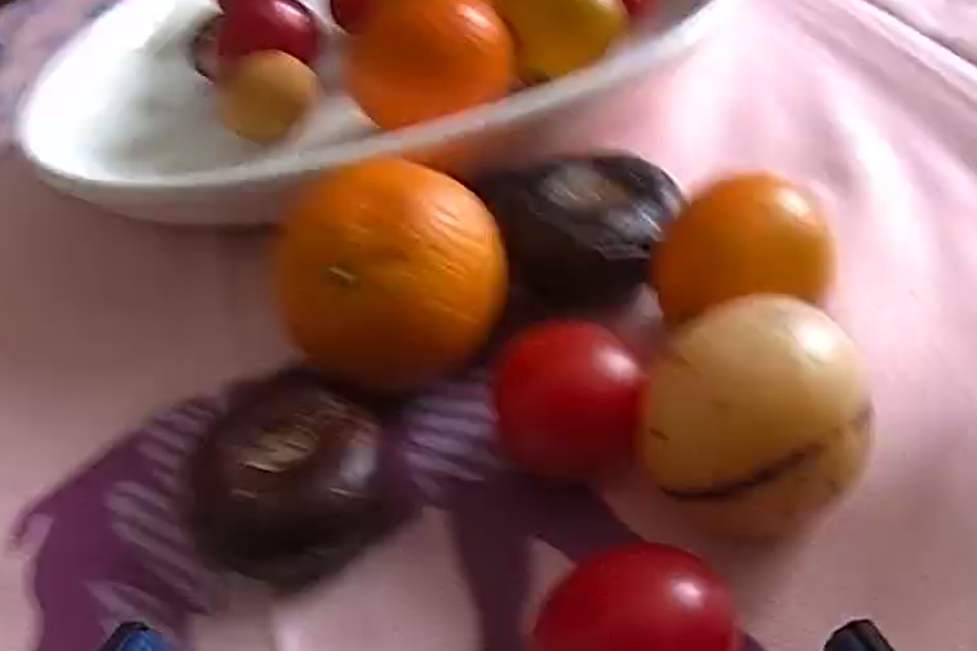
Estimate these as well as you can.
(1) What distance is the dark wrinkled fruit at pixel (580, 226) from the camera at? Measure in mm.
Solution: 164 millimetres
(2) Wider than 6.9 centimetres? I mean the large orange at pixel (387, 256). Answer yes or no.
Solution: No
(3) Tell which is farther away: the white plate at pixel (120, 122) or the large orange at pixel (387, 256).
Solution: The white plate
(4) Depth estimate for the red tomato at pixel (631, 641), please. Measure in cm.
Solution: 10.6 centimetres
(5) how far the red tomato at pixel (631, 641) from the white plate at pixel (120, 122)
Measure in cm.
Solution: 25.8 centimetres
